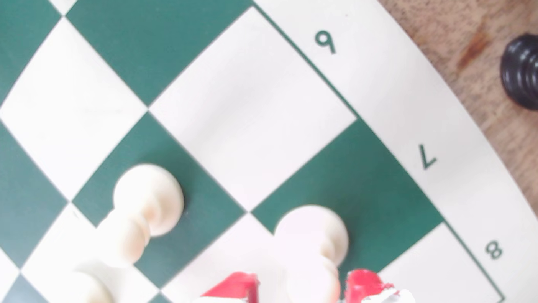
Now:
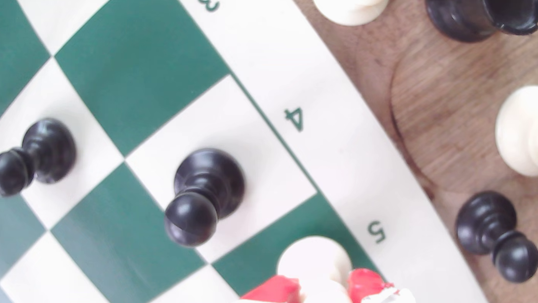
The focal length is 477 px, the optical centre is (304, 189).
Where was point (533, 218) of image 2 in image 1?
out of view
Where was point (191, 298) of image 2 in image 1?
[49, 62]
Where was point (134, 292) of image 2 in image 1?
[4, 74]
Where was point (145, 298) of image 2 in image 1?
[13, 78]
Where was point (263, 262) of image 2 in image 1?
out of view
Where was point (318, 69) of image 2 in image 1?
out of view
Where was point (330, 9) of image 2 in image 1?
out of view
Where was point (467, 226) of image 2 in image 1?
out of view
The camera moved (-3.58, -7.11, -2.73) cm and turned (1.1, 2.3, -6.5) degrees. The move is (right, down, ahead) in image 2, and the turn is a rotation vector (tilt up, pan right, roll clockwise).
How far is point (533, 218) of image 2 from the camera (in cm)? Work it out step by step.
Match in image 1: out of view, so can't triangulate
Depth by eye ≈ 12.5 cm
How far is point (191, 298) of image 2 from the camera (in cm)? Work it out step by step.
Match in image 1: (49, 62)
Lens distortion: too large to triangulate
Depth by eye ≈ 13.0 cm
